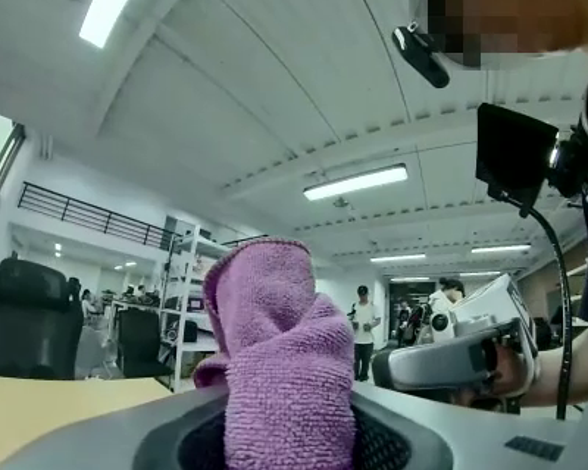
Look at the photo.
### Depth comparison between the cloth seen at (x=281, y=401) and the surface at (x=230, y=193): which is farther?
the surface at (x=230, y=193)

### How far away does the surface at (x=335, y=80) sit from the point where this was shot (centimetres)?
166.2 cm

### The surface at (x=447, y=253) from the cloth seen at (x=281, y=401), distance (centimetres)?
543.4 cm

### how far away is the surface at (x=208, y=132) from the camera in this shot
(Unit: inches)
89.0 in

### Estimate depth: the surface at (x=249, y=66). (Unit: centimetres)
157.5 cm

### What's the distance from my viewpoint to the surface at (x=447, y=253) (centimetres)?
433.0 cm

